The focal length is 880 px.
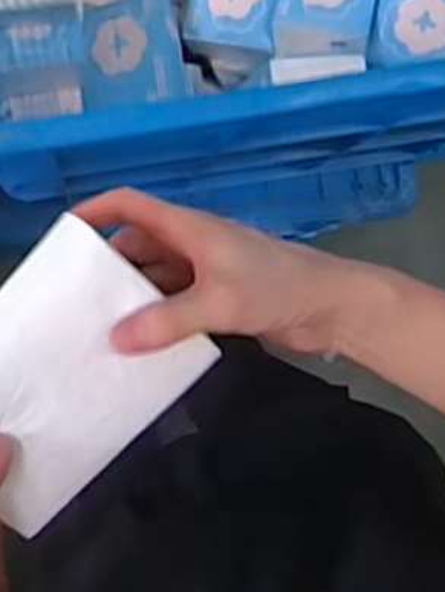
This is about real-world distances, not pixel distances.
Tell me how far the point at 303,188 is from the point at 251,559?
0.695 meters

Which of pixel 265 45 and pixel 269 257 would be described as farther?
pixel 265 45

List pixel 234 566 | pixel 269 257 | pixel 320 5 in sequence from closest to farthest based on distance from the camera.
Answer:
pixel 269 257
pixel 234 566
pixel 320 5

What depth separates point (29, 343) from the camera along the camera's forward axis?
41.0 cm

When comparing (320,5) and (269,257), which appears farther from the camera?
(320,5)

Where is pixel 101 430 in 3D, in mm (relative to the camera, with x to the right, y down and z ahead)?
(-61, 68, 436)

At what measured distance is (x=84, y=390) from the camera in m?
0.424

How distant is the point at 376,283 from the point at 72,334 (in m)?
0.149

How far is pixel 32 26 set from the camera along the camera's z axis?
29.70 inches

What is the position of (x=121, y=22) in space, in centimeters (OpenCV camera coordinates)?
(-9.3, -24.9, 80.4)

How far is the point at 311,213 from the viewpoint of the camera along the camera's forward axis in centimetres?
111.9

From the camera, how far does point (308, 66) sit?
78.4cm

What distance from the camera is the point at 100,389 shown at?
1.399 ft

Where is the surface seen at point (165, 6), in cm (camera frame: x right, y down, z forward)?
(-5.3, -26.6, 81.5)

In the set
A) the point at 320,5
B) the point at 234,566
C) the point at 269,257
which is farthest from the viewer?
the point at 320,5

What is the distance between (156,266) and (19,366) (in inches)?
4.10

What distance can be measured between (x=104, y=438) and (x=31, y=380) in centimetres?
5.0

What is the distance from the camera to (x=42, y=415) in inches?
16.66

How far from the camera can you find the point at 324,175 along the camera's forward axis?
109.4cm

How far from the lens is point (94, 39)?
0.818 metres

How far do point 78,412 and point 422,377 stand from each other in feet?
0.590

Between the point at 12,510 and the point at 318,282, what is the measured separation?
19.1 centimetres
